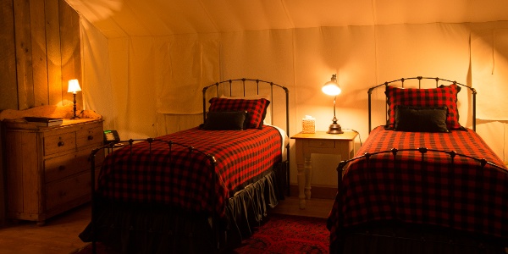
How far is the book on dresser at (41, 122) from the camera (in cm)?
384.6
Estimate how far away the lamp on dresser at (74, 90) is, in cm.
454.3
